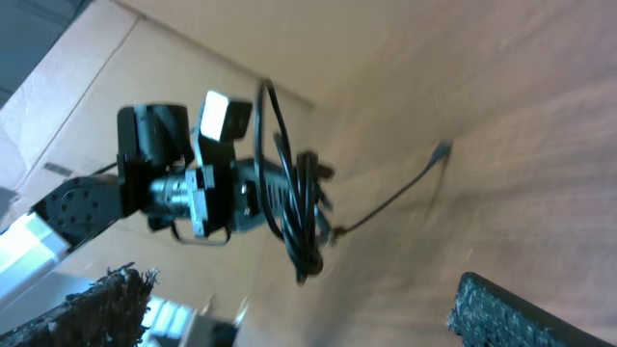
is the surface at (327,141) further away than 100 cm from cam
A) No
B) Yes
A) No
is the surface at (420,256) further away than 15 cm from cam
A) Yes
B) No
A) Yes
is the surface at (71,141) further away than 200 cm from cam
A) Yes
B) No
B) No
is the surface at (24,42) further away than 160 cm from cam
A) No
B) Yes
B) Yes
